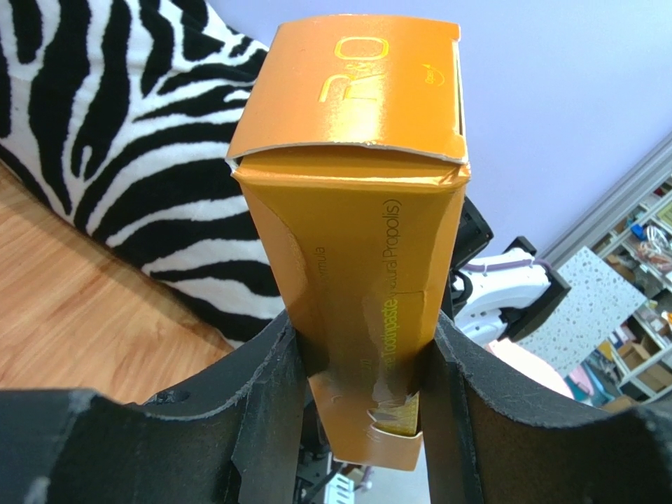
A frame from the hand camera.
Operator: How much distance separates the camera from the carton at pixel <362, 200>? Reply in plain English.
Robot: I'd estimate 7.1 centimeters.
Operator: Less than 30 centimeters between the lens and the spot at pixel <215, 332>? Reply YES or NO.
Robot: NO
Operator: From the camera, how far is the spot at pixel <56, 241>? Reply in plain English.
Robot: Close to 61.2 centimeters.
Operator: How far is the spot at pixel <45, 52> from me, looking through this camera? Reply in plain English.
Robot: 54.5 centimeters from the camera.
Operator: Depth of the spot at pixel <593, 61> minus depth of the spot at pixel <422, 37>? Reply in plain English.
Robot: Depth difference is 55.3 centimeters.
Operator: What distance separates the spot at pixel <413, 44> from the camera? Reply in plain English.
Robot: 8.3 centimeters, roughly.
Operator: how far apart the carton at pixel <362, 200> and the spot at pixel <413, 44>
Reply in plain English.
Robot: Around 3.4 centimeters, point to point.
